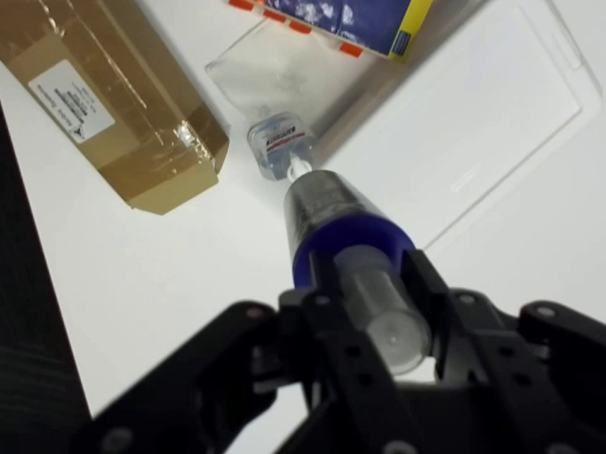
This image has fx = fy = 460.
How far away from the viewer does the spot at (581, 133) sit (centimetres)?
Answer:
About 67 cm.
How far would I have to move to get from the spot at (382, 287) to the spot at (581, 133) in a straight line (centimetres)?
Answer:
About 65 cm.
Give the depth of the spot at (512, 200) relative to the camera. Measure in centimetres.
Answer:
About 70 cm.
How much depth separates the spot at (382, 287) from the spot at (347, 70) (centimetres)?
Answer:
About 42 cm.
